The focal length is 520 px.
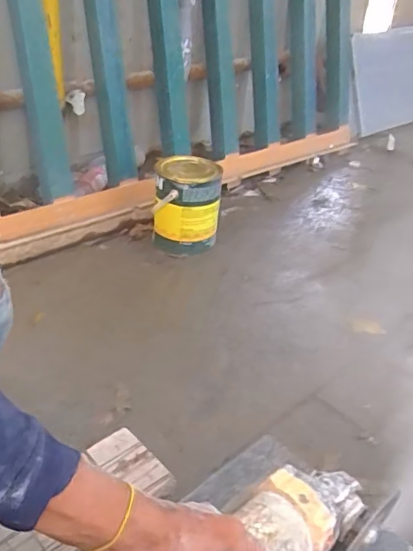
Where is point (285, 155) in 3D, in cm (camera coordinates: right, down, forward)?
(26.3, -41.1, 177.3)

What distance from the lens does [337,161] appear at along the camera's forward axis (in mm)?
1927

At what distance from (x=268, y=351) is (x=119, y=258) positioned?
471 mm

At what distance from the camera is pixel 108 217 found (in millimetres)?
1332

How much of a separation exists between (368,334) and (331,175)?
877mm

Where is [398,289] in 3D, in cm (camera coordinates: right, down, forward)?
(42.5, 2.8, 120.7)

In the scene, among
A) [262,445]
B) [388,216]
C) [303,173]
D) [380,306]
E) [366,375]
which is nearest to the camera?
[262,445]

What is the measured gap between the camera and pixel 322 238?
144.3 centimetres

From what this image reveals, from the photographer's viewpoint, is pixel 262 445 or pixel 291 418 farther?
pixel 291 418

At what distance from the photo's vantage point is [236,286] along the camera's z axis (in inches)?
46.38

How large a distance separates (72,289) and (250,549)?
32.22 inches

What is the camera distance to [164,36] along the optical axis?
1.343 meters

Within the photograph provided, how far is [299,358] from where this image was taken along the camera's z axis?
1011 millimetres

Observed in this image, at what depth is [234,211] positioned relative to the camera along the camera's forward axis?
154.9 cm

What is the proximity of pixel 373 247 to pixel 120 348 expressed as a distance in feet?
2.331

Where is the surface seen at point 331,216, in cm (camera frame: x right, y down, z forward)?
(36.2, -17.7, 155.8)

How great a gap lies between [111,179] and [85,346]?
64.2 cm

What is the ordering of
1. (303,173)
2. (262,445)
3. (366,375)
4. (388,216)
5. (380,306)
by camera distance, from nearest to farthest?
(262,445), (366,375), (380,306), (388,216), (303,173)

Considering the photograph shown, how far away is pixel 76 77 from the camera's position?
1.496 meters

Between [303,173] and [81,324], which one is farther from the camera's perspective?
[303,173]

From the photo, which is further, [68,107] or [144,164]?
[144,164]

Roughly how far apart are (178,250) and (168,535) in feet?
3.077

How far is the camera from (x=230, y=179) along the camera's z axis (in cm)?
161.8
